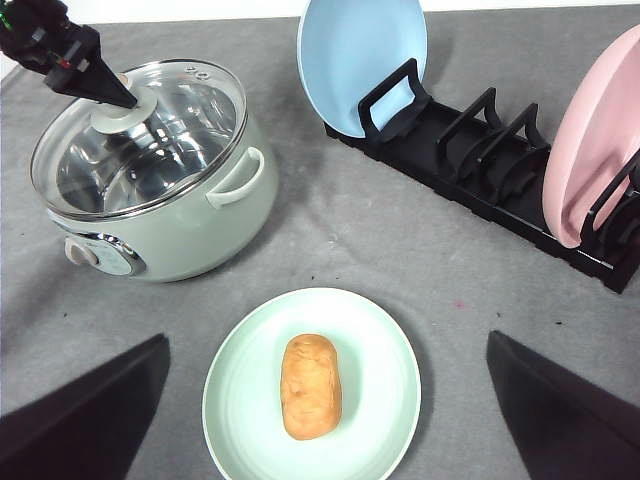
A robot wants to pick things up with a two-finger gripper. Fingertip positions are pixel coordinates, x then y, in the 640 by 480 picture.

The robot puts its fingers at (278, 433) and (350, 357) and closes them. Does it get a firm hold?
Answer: Yes

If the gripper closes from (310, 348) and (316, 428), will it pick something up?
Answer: No

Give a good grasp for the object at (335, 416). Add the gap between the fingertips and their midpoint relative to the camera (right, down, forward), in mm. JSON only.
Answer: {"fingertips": [[274, 390], [352, 382]], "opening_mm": 71, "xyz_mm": [-14, 133, 408]}

